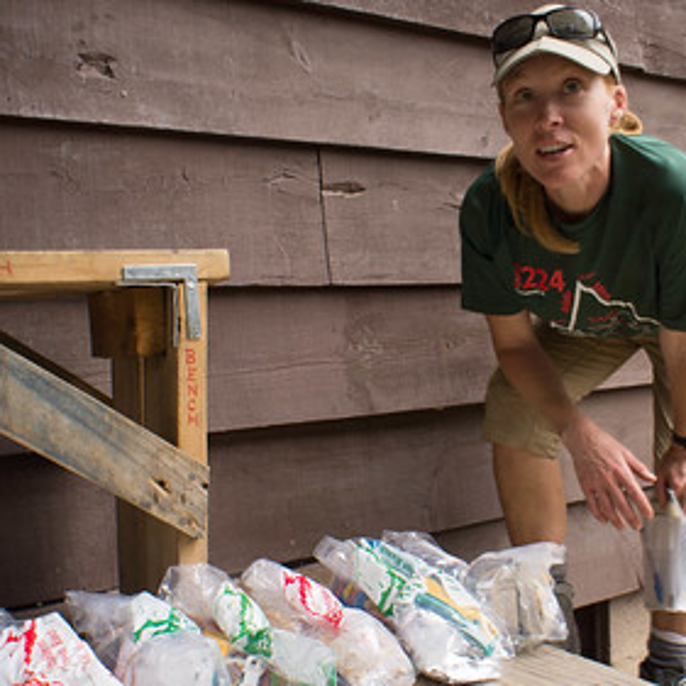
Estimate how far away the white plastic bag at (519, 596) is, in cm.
148.7
